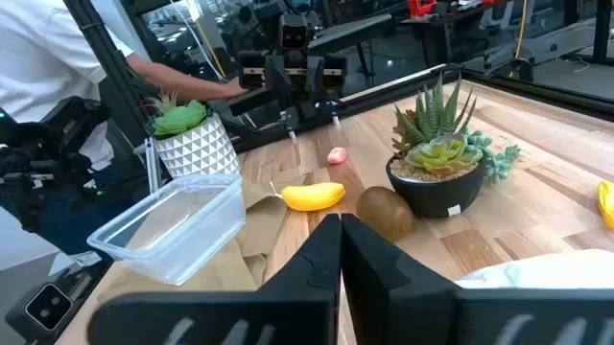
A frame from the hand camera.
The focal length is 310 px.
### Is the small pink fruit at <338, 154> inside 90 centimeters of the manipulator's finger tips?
yes

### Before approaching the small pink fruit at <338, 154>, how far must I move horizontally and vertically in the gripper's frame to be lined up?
3.0 centimeters to the right; 10.0 centimeters down

